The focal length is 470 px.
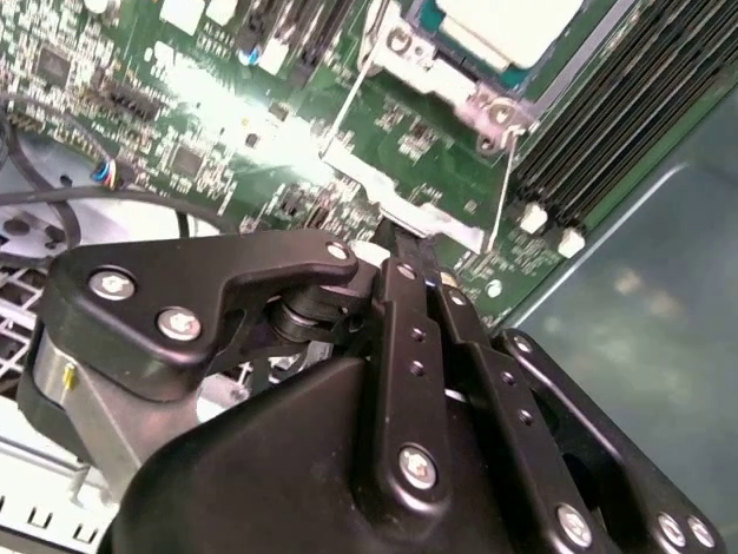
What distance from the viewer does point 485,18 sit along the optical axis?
0.157 metres

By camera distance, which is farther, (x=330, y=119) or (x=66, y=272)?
(x=330, y=119)

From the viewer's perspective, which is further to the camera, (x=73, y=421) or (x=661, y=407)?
(x=661, y=407)

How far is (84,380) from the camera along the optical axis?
0.220 feet

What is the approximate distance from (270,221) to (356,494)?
6.35 inches

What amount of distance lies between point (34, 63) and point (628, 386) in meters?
0.288

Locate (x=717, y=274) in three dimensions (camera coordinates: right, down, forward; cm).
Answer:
(11.7, -0.1, 15.7)

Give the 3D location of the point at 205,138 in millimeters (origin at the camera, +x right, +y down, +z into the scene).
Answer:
(-67, -57, 190)

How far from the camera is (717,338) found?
190mm

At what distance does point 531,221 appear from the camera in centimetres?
18.4

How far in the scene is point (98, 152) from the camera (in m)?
0.194

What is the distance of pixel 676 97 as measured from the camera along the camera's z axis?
0.173 meters

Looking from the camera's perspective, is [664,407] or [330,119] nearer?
[330,119]

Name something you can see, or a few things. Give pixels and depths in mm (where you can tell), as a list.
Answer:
- thin wire lever (506,183)
- memory sticks (601,125): 179 mm

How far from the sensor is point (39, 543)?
7.73 inches

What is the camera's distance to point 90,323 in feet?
0.209

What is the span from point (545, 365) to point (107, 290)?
0.096 meters

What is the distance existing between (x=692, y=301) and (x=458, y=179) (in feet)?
0.327
